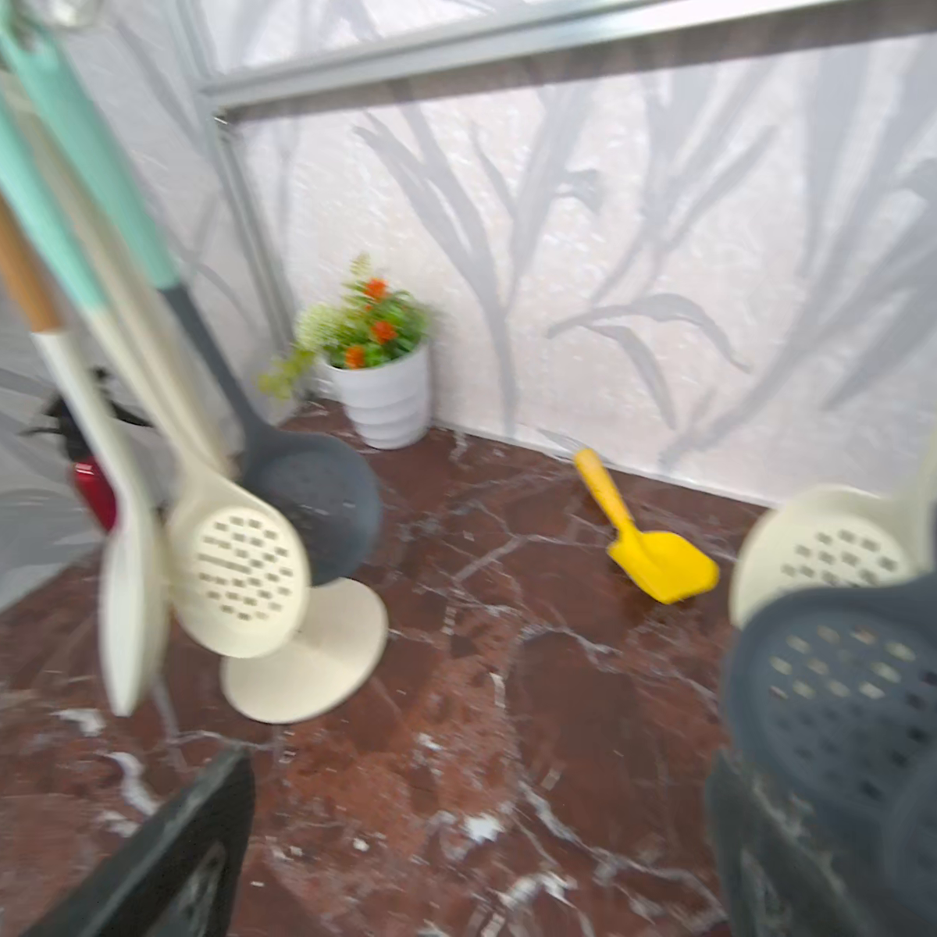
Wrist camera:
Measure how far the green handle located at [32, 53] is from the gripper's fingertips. About 0.30 m
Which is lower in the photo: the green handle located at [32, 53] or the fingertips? The fingertips
